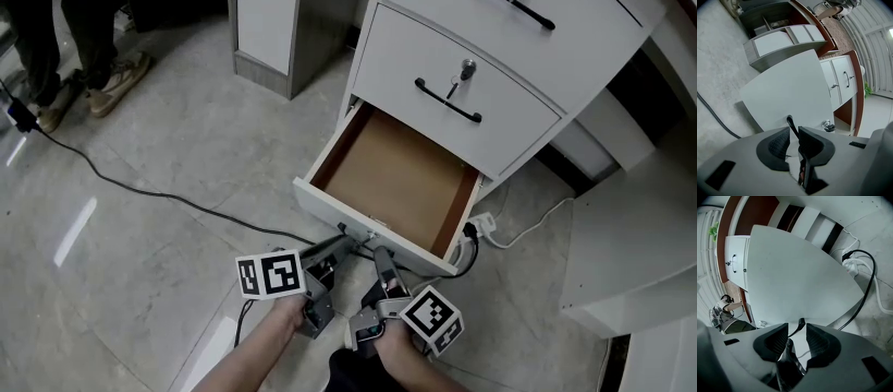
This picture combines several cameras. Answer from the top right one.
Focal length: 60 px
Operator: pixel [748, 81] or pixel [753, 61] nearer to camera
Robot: Pixel [748, 81], by the look of it.
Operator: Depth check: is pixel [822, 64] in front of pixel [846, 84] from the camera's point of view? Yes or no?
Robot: yes
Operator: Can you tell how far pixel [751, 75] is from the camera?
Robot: Its depth is about 12.2 inches.
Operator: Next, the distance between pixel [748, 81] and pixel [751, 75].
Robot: ~3.2 inches
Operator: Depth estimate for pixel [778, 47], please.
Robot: 12.8 inches, roughly.
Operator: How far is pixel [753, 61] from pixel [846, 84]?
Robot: Roughly 26.1 inches.
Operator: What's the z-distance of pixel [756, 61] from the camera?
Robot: That's 12.9 inches.
